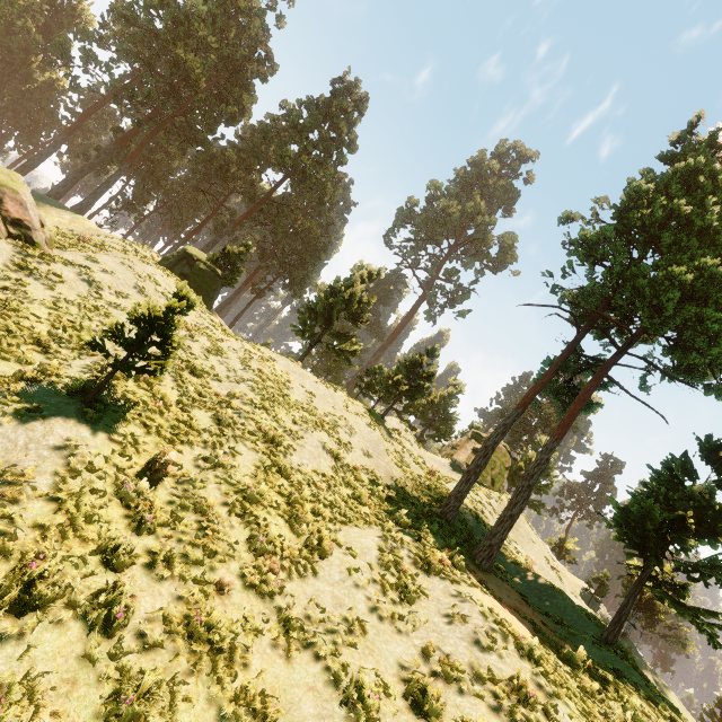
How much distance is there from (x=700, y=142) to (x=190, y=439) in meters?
27.1

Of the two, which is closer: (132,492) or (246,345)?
(132,492)

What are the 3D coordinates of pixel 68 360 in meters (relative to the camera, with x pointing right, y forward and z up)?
(-8.92, 11.00, 0.02)

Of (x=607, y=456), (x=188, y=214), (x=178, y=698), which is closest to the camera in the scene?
(x=178, y=698)

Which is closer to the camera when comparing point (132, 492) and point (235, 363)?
point (132, 492)

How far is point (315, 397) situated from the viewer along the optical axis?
64.8ft

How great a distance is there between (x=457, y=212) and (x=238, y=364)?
44.9 m

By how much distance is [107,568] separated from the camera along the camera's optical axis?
19.4ft

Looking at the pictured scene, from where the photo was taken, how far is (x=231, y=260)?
27719 millimetres

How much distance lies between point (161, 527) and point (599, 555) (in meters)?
99.8

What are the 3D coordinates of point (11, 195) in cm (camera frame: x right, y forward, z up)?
(-1368, 1415, 648)

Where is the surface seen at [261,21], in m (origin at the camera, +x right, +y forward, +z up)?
(-12.18, 44.03, 41.35)

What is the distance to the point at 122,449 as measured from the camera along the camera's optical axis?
8094 millimetres

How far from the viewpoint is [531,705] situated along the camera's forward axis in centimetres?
662

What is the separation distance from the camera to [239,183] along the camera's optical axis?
146ft

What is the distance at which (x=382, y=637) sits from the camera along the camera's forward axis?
7383 mm

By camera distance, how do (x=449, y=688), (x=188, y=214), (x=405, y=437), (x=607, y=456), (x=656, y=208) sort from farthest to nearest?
(x=607, y=456) → (x=188, y=214) → (x=405, y=437) → (x=656, y=208) → (x=449, y=688)

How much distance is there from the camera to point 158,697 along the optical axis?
15.6ft

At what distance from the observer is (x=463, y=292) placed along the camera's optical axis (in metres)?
56.6

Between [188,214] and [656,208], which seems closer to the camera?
[656,208]

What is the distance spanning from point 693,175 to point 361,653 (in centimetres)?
2296

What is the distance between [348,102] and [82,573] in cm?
4802

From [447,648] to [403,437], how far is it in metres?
19.0
